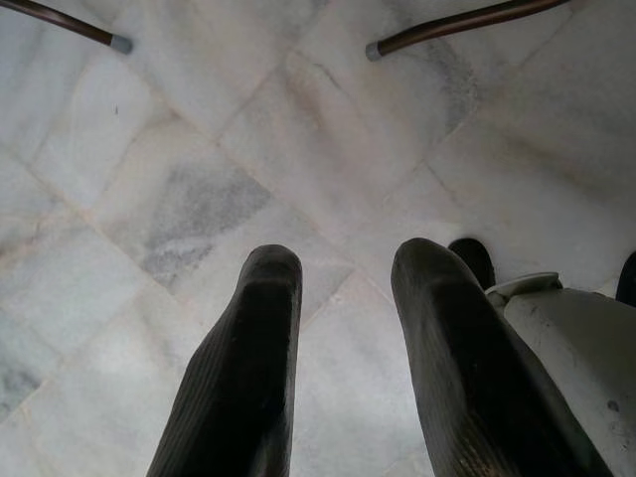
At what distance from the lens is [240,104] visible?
0.681m

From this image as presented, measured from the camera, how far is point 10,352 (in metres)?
0.772

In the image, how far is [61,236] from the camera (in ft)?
2.448

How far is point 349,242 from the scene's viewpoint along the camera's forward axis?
662 millimetres

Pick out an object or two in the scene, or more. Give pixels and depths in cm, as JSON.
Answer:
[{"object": "tiled floor", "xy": [198, 149], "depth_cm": 69.5}]

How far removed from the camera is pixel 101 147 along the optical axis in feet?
2.380

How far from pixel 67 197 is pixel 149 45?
0.315 metres

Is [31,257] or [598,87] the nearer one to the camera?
[598,87]

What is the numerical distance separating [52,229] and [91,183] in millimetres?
120

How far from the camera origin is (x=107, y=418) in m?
0.749

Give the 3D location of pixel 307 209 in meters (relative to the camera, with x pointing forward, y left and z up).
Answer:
(0.670, 0.021, 0.045)

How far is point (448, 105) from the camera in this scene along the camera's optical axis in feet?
2.079

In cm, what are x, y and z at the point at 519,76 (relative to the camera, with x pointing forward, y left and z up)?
(61.8, -30.7, 24.8)

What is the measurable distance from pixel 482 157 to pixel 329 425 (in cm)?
50.7

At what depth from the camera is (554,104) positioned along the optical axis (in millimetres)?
614

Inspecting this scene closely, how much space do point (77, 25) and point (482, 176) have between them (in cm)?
69.5
